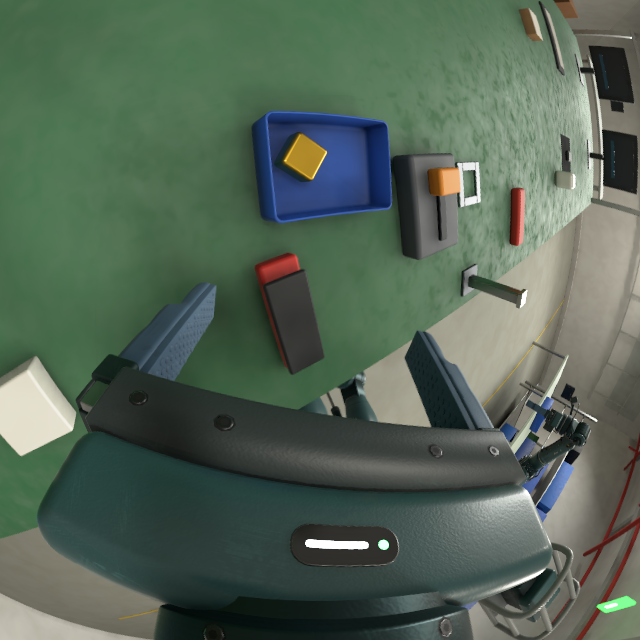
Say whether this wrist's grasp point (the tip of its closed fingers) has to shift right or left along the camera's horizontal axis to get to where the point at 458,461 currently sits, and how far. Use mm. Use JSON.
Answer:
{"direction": "right", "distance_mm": 37}

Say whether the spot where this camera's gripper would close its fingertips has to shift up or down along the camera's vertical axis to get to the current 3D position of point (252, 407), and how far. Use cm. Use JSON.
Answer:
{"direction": "down", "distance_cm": 1.8}

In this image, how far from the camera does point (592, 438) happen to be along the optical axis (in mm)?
5028

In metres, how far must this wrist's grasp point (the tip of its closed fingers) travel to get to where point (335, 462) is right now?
0.10

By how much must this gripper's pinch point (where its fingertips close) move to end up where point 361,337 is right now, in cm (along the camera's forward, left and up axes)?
(35.9, -7.7, -2.9)

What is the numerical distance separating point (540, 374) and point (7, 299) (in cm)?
999.2

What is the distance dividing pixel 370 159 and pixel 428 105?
0.681ft

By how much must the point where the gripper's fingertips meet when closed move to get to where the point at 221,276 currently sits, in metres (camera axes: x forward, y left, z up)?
(0.187, 0.120, 0.056)

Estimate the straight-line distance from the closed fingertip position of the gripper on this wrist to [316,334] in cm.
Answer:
23.8

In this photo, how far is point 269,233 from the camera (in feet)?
1.16

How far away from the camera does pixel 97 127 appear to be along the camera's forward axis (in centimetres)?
19.1

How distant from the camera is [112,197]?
234 millimetres

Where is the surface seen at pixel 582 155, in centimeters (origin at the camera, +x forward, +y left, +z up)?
(119.3, -189.5, 118.7)

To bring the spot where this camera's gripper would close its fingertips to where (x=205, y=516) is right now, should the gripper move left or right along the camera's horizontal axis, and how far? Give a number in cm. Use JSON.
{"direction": "left", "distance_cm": 1.7}

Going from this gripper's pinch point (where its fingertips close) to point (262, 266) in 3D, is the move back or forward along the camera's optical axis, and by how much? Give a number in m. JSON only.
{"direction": "forward", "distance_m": 0.189}

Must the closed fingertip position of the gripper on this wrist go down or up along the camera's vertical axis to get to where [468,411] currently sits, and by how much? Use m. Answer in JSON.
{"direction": "down", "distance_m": 0.034}

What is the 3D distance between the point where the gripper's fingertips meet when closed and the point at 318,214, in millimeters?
221

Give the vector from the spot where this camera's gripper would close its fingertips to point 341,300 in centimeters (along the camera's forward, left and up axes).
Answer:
(30.3, -3.6, 3.3)

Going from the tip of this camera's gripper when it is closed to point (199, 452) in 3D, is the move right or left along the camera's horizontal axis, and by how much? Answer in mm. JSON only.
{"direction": "left", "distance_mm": 21}

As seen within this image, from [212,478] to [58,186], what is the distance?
34.6cm
